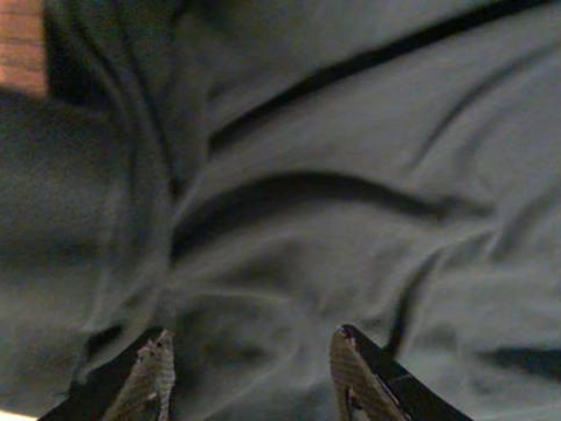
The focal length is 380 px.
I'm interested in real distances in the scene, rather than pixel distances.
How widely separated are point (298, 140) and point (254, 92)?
0.033 meters

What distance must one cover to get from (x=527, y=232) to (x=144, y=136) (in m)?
0.231

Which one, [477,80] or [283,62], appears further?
[477,80]

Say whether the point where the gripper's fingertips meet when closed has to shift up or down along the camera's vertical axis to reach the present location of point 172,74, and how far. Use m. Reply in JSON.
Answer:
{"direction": "up", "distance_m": 0.098}

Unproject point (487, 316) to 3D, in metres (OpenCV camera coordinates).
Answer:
(0.134, 0.068, 0.255)

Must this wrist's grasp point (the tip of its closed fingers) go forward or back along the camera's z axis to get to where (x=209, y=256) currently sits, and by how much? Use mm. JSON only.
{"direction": "forward", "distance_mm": 103}

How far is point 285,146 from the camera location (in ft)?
0.652

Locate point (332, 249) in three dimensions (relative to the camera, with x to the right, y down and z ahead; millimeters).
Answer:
(29, 22, 219)

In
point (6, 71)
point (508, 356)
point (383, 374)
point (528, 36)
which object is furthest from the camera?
point (508, 356)

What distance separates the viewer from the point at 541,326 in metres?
0.266

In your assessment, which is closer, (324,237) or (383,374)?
(383,374)

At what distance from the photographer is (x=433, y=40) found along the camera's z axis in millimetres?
198

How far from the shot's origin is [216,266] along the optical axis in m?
0.203

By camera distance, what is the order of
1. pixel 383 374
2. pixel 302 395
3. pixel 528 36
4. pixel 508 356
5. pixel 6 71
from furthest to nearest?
pixel 508 356
pixel 302 395
pixel 528 36
pixel 6 71
pixel 383 374

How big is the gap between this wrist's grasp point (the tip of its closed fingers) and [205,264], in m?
0.109

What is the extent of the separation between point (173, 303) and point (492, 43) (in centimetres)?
21.8

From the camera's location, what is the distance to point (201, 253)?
19.6cm

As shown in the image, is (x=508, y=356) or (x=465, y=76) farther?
(x=508, y=356)

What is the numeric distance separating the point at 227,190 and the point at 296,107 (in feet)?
0.180

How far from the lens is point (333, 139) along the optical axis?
205 mm

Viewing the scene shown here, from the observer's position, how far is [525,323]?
26.3 centimetres

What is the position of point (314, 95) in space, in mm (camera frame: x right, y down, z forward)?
(17, -58, 193)

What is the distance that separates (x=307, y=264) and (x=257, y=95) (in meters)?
0.097

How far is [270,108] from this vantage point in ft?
0.627

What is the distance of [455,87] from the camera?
209 mm

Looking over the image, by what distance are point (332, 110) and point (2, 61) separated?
156 millimetres

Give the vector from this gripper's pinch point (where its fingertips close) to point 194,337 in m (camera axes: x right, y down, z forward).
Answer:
(-0.041, 0.039, 0.120)
